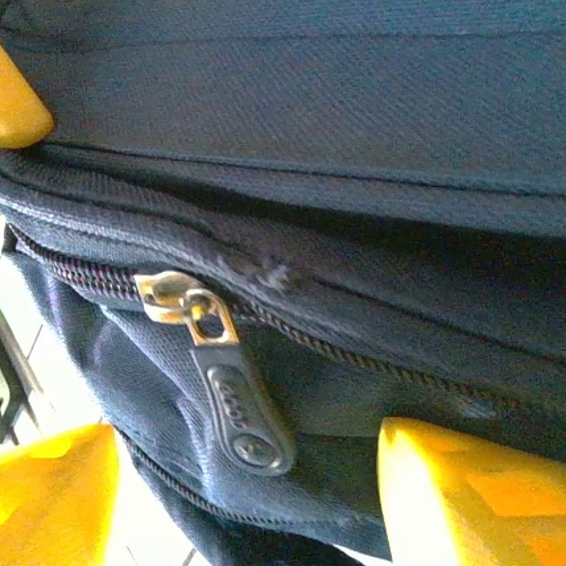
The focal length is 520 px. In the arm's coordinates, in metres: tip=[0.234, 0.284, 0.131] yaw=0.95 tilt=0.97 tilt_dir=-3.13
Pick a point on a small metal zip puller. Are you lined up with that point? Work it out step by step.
Small metal zip puller: pixel (255, 438)
Where the gripper would land if it went straight down: (245, 448)
Error right in the picture ≈ 0.001 m
Error up in the picture ≈ 0.002 m
Picture right, in the arm's axes = (cos(yaw), sin(yaw)) = (cos(0.95), sin(0.95)) = (0.582, 0.813)
Picture up, in the arm's axes = (-sin(yaw), cos(yaw)) = (-0.813, 0.582)
Move = error right · picture right + error up · picture up = 0.001 · (0.582, 0.813) + 0.002 · (-0.813, 0.582) = (-0.001, 0.002) m
New position = tip + move = (0.234, 0.284) + (-0.001, 0.002) = (0.233, 0.286) m
Distance to move = √((-0.001)² + 0.002²) = 0.002 m
Lined up (within 0.02 m)? 0.002 < 0.02, so yes
